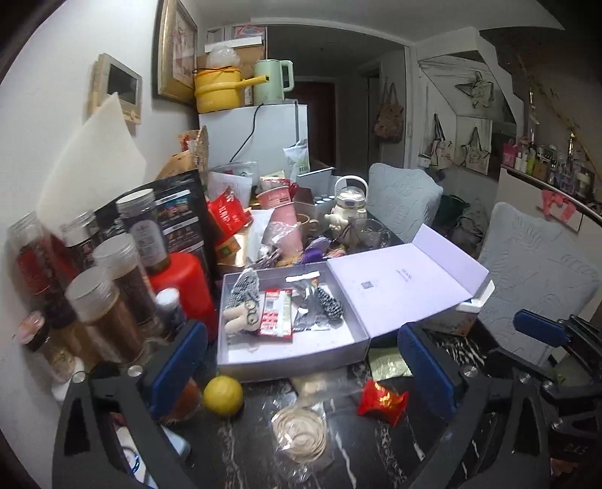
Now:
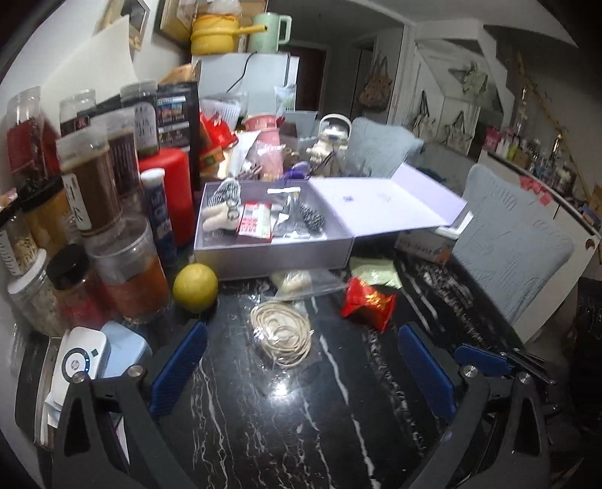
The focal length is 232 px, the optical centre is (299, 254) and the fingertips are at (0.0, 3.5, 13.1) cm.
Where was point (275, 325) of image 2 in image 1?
[294, 431]
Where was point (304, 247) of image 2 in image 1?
[323, 353]
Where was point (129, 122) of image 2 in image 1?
[132, 257]
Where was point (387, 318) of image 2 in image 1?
[399, 414]
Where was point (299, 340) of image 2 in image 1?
[315, 442]
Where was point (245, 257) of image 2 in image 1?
[267, 366]
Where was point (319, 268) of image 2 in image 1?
[338, 367]
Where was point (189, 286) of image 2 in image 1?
[218, 400]
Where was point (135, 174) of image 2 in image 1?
[151, 302]
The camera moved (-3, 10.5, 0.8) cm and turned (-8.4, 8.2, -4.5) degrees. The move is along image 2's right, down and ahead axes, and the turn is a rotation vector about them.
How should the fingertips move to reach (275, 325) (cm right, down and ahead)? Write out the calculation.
In image 1: (294, 431)
Lens distortion: too large to triangulate
Depth ≈ 24.5 cm
Right of the camera ≈ -2.7 cm
Down from the camera ≈ 7.8 cm
Offset = (right, down, depth) - fingertips = (-2.7, 7.8, 24.5) - (0.0, 3.5, 13.1) = (-2.7, 4.3, 11.4) cm
Between the fingers? no
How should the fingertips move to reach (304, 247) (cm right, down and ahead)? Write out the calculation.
In image 1: (323, 353)
Lens distortion: too large to triangulate
Depth ≈ 31.4 cm
Right of the camera = (x - centre x) · depth / focal length = (304 - 299) · 31.4 / 232 = 0.7 cm
Down from the camera = (y - centre y) · depth / focal length = (247 - 254) · 31.4 / 232 = -0.9 cm
Offset = (right, down, depth) - fingertips = (0.7, -0.9, 31.4) - (0.0, 3.5, 13.1) = (0.7, -4.4, 18.3) cm
Between the fingers? no
